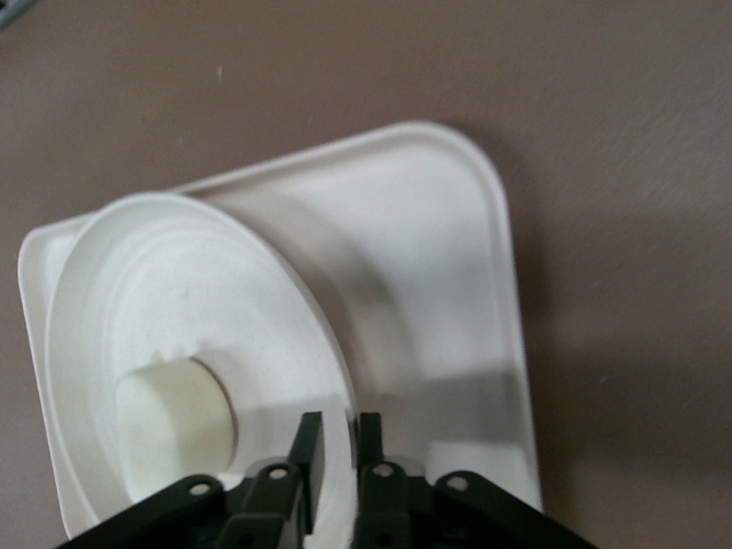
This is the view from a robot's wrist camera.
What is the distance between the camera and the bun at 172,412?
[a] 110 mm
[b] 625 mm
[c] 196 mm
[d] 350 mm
c
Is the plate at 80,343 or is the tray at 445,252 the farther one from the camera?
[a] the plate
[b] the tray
a
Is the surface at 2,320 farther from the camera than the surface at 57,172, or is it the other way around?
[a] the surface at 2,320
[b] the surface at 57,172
a
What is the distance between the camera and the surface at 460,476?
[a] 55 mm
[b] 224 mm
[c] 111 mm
c
